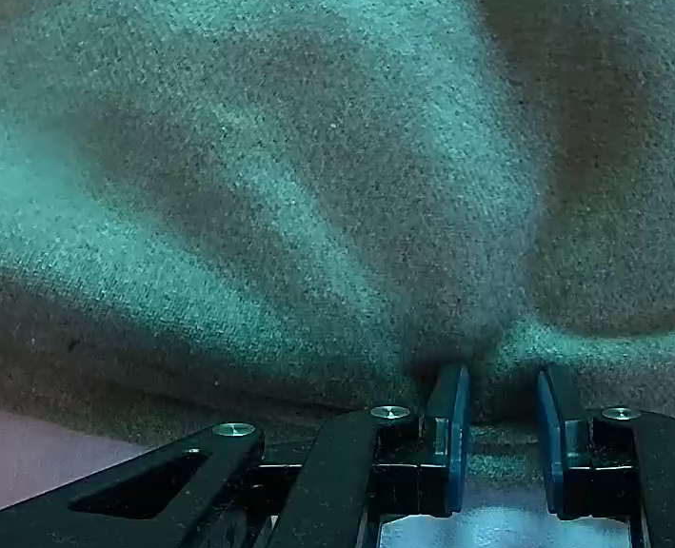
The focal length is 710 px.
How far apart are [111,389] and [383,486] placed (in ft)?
0.228

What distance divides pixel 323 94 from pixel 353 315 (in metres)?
0.048

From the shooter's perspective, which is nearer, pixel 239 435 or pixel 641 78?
pixel 239 435

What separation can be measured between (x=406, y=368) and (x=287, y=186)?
0.044 metres

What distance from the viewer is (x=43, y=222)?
133 millimetres

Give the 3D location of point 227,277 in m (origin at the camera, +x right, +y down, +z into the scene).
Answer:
(-0.022, 0.001, 0.137)

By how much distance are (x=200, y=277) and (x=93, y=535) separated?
0.230 feet

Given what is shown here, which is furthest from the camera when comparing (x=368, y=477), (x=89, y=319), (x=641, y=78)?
(x=641, y=78)

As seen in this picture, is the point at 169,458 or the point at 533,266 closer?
the point at 169,458

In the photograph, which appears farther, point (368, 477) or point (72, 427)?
point (72, 427)

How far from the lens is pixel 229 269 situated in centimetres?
13.8

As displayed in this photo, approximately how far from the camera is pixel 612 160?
0.158 meters

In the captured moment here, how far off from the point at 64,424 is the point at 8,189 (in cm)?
4.9

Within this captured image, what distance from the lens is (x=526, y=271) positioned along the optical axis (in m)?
0.154

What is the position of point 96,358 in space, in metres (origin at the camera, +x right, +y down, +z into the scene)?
(-0.049, 0.017, 0.136)

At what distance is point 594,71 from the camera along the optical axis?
0.520 ft

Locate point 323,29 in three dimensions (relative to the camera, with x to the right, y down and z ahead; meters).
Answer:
(-0.005, -0.054, 0.154)

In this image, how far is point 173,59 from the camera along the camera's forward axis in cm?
14.7

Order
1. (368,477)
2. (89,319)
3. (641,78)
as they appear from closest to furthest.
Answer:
1. (368,477)
2. (89,319)
3. (641,78)

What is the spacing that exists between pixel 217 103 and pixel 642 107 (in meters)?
0.099

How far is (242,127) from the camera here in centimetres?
14.5

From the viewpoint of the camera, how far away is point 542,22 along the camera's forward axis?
16.2cm

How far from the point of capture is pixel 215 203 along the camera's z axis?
14.0cm
